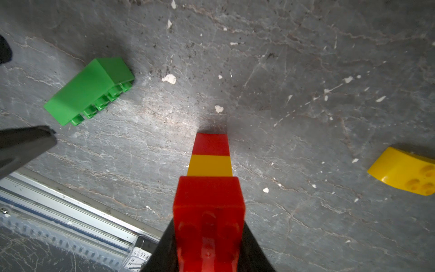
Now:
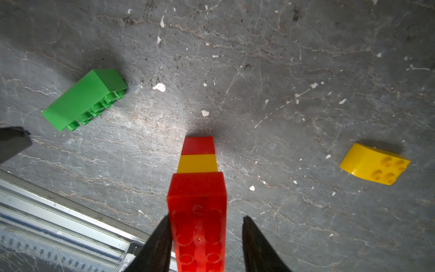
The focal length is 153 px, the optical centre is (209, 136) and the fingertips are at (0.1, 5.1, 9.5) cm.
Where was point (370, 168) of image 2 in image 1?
[405, 176]
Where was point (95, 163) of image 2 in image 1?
[101, 158]
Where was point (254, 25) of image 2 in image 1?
[282, 6]
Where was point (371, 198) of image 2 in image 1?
[399, 206]
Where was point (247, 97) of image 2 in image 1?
[267, 92]
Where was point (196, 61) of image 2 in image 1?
[211, 49]
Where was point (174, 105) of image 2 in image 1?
[185, 99]
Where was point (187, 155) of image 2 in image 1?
[198, 155]
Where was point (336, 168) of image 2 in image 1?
[363, 173]
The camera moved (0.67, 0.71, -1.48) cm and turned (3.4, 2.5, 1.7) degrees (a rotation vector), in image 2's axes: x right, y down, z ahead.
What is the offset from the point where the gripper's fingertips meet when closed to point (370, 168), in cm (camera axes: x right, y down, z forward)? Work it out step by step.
Same point in image 1: (405, 176)
Lens distortion: small
Without the rotation = (405, 176) rotated by (-3.4, -2.5, -1.7) degrees = (392, 178)
Parallax in x = 392 - 370 = 22 px
Pixels from centre = 392 - 209 = 183 px
Depth = (focal length · move right - pixels from centre · move ahead) / parallax = (153 · 0.67 - 183 · (-1.48)) / 22 = (102.51 - (-270.84)) / 22 = 373.35 / 22 = 17.0 cm
Right of the camera ≈ 18.0 cm
Down from the camera ≈ 3.3 cm
From the fingertips = (right, down, depth) - fingertips = (18.0, 3.3, 17.0) - (0.1, 5.1, 9.5) = (17.9, -1.8, 7.5) cm
If I closed now, would that point be between the fingertips? no
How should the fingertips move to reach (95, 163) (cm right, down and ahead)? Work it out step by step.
Same point in image 1: (101, 158)
Lens distortion: small
Without the rotation = (101, 158) rotated by (-3.4, -2.5, -1.7) degrees = (90, 172)
Parallax in y = 172 - 163 = 9 px, too small to triangulate
Estimated depth ≈ 18.4 cm
Right of the camera ≈ -13.8 cm
Down from the camera ≈ 3.1 cm
From the fingertips = (right, down, depth) - fingertips = (-13.8, 3.1, 18.4) - (0.1, 5.1, 9.5) = (-13.9, -2.0, 8.9) cm
If I closed now, would that point be between the fingertips? no
